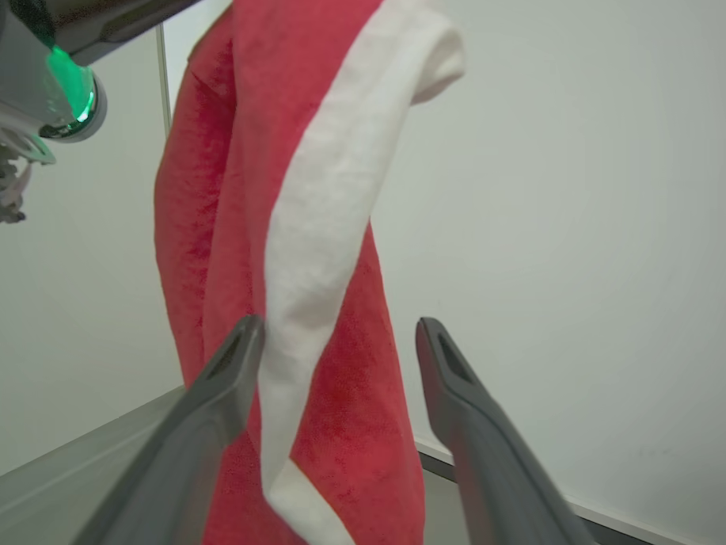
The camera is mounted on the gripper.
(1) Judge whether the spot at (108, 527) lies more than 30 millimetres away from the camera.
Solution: Yes.
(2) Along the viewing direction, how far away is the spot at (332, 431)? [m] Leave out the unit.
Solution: 0.129
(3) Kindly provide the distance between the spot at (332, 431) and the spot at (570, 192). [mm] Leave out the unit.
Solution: 581
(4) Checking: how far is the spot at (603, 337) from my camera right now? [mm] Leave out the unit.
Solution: 594
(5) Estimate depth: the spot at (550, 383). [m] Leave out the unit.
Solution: 0.649
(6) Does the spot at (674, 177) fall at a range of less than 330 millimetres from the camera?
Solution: No.
